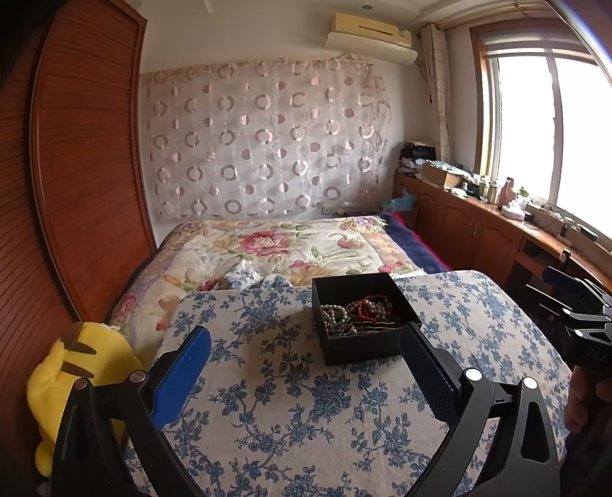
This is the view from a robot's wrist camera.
Hey, which is nearer the camera, the point at column 342, row 106 or the flowered quilt at column 275, row 249? Answer: the flowered quilt at column 275, row 249
So how far away from us is the cluttered wooden counter at column 497, row 214 in this picture? Answer: 1081 mm
At what distance from the camera does the open black box at column 363, row 346 appear? Answer: 272 mm
What's the distance to the blue-flowered cloth at column 291, row 401 from the camera position? Answer: 239 mm
How far do you reckon the open black box at column 363, row 346 is from the flowered quilt at column 275, row 249? Answer: 962 mm
Estimate depth: the point at column 420, row 99. Answer: 1802 mm
